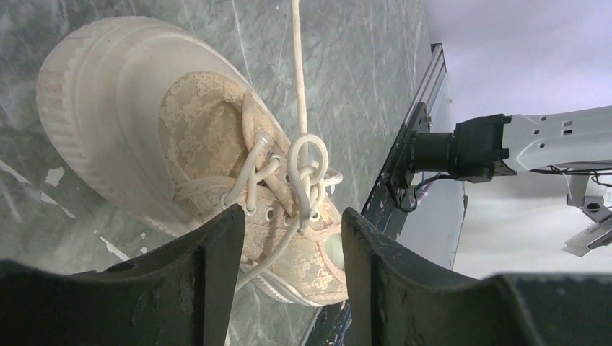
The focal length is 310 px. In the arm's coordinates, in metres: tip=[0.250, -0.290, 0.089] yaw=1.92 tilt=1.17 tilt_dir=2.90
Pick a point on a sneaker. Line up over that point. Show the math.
Sneaker: pixel (164, 131)
Going straight down, the gripper lands at: (191, 199)
Gap right in the image ≈ -0.046 m
Gap up in the image ≈ 0.036 m
Image right, in the arm's axes = (cos(yaw), sin(yaw)) = (cos(1.92), sin(1.92)) = (-0.342, 0.940)
Image up, in the arm's axes = (-sin(yaw), cos(yaw)) = (-0.940, -0.342)
Move = gap right · image right + gap up · image up = -0.046 · (-0.342, 0.940) + 0.036 · (-0.940, -0.342) = (-0.018, -0.056) m
New position = tip + move = (0.250, -0.290) + (-0.018, -0.056) = (0.232, -0.346) m
Length of the move = √((-0.018)² + (-0.056)²) = 0.059 m
Lined up before moving (within 0.02 m)? 0.059 ≥ 0.02, so no
